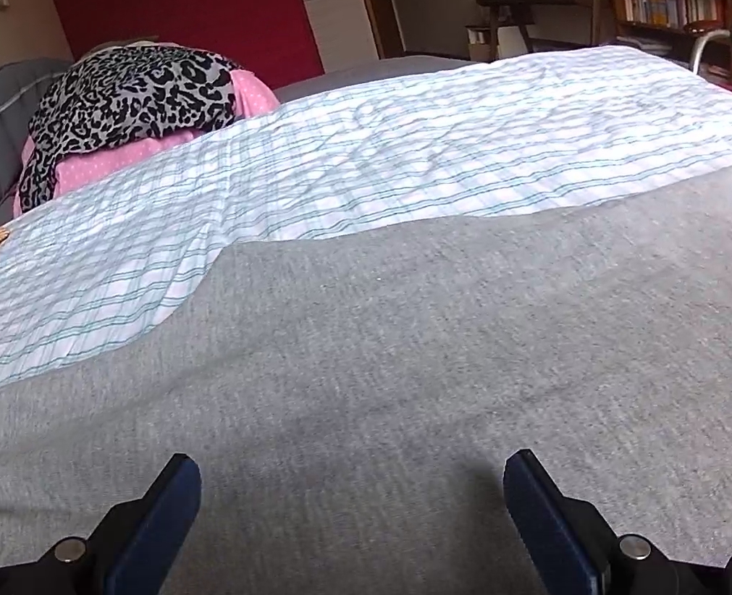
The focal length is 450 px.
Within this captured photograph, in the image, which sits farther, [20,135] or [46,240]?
[20,135]

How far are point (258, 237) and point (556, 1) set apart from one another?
2914 mm

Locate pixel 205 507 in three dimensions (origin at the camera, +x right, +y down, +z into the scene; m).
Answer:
(-0.057, 0.073, 0.137)

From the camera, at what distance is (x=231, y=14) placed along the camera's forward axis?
278.3cm

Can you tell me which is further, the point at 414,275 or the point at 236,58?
the point at 236,58

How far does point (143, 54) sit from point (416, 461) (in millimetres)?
1412

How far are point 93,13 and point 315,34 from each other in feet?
6.040

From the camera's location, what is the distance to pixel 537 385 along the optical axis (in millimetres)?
150

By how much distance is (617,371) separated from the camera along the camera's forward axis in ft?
0.463

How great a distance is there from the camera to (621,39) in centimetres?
196.1

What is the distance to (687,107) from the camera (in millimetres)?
438

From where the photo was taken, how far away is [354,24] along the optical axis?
11.033 feet

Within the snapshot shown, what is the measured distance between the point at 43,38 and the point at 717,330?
3511mm

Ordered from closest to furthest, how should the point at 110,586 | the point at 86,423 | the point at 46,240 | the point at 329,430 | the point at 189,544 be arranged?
the point at 110,586 < the point at 189,544 < the point at 329,430 < the point at 86,423 < the point at 46,240

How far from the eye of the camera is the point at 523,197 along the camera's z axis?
12.49 inches

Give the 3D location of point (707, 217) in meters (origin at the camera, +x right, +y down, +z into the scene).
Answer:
(0.205, -0.053, 0.207)

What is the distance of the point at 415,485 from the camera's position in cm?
12.9

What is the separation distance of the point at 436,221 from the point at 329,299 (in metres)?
0.084

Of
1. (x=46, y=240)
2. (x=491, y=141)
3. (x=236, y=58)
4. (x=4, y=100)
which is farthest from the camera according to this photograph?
(x=236, y=58)

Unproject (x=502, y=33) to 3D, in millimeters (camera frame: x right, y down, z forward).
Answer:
(1090, -2118, 2985)

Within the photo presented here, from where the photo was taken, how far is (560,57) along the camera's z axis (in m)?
0.672

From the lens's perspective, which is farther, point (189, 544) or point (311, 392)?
point (311, 392)

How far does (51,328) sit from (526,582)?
37.4cm
